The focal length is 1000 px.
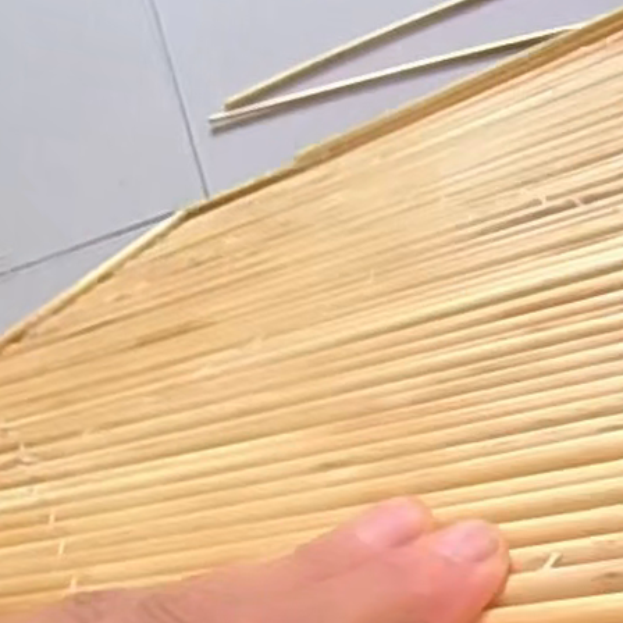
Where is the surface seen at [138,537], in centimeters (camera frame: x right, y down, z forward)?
(-4.0, 5.3, 24.3)

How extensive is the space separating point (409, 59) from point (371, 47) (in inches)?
1.64

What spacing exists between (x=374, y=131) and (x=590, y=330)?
1.134 feet

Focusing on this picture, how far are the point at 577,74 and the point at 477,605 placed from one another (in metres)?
0.351

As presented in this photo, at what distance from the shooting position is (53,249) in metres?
0.864

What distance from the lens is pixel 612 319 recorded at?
23.7 centimetres

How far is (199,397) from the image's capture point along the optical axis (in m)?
0.314

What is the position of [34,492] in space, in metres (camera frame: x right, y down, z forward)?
(-0.076, 0.051, 0.292)

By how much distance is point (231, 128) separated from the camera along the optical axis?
85.0 centimetres

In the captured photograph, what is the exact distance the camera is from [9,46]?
909 mm

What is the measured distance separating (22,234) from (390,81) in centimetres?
33.2

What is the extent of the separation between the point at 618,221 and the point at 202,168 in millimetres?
593

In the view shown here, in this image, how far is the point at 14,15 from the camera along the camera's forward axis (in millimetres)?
918

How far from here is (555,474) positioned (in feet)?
0.624

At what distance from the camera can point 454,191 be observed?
39.1 centimetres

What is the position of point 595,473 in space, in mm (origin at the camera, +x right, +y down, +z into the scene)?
(54, 31, 186)

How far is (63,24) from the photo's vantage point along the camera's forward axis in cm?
90.5
